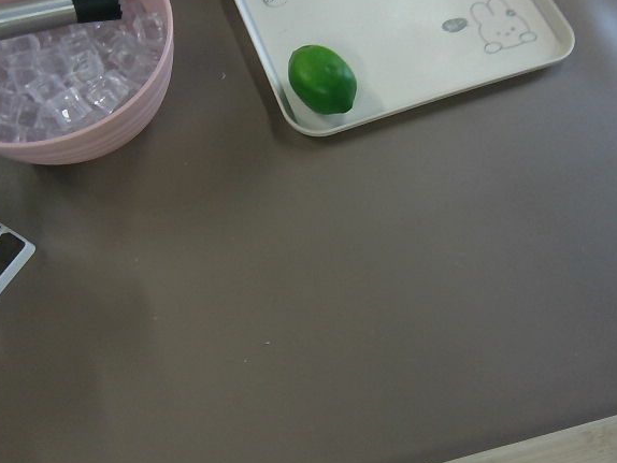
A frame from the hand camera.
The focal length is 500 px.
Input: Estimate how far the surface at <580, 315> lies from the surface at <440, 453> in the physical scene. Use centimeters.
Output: 16
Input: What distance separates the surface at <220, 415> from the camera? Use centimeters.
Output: 38
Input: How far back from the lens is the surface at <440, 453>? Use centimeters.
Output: 37
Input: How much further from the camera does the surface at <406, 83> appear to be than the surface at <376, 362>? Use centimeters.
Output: 8
